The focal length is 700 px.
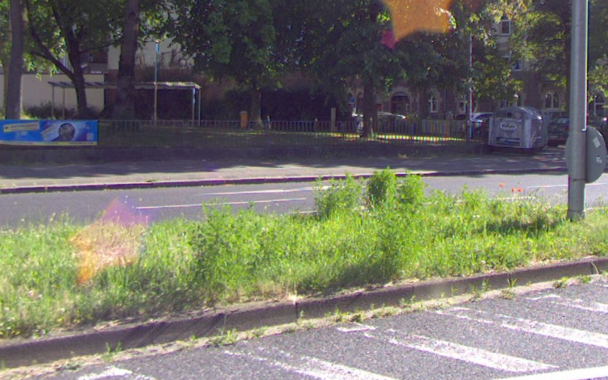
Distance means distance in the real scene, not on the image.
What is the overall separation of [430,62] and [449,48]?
81cm

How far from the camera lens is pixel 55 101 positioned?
151 ft

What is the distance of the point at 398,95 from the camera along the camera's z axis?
7090 centimetres

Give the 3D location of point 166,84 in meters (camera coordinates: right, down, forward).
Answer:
(-8.95, -6.61, 44.93)

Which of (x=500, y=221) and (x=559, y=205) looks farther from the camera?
(x=559, y=205)

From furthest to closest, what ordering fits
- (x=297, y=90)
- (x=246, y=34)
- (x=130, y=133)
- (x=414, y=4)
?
(x=297, y=90) > (x=246, y=34) > (x=414, y=4) > (x=130, y=133)

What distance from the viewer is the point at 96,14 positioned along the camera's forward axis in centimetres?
2270

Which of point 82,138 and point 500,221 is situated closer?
point 500,221

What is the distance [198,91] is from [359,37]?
24.2m

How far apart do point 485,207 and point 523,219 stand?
41 cm

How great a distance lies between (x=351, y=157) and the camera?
20058mm

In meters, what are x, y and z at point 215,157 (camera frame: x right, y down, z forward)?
(-2.44, -0.87, 19.23)

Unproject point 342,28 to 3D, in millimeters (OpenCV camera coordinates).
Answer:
(1299, -5253, 23191)

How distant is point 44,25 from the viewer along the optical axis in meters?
23.1

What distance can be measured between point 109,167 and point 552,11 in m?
37.6

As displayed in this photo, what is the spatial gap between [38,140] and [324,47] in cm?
983

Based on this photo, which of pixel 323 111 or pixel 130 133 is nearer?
pixel 130 133

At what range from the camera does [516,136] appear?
24.2m

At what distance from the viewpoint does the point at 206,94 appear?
44819 mm

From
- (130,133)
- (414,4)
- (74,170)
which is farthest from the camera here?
(414,4)

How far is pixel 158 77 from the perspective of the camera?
44257mm

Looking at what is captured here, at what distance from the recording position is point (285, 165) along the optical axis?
17671 mm

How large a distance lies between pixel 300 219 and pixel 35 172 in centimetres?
997
